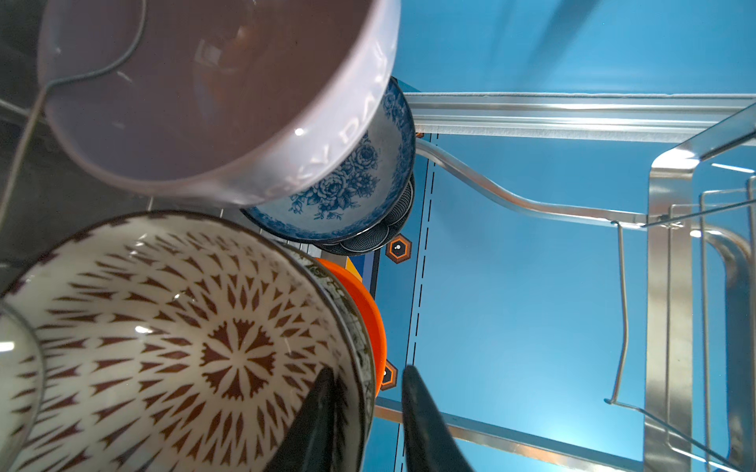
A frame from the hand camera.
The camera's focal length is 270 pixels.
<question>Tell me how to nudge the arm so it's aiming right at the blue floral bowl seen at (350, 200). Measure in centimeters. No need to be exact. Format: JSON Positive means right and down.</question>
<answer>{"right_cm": -2, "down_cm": -2}</answer>
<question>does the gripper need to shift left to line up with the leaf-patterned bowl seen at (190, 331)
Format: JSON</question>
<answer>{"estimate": true}</answer>
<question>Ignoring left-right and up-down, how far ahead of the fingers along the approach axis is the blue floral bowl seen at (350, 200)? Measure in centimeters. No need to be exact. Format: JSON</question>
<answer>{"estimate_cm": 12}</answer>
